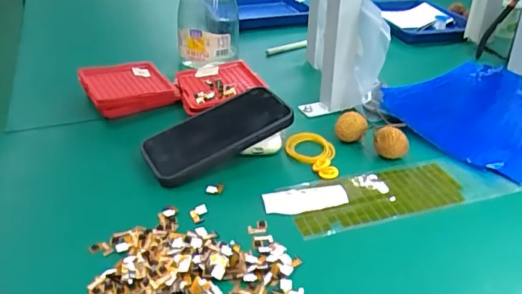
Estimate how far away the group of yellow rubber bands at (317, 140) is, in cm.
54.5
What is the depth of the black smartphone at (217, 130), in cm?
52.0
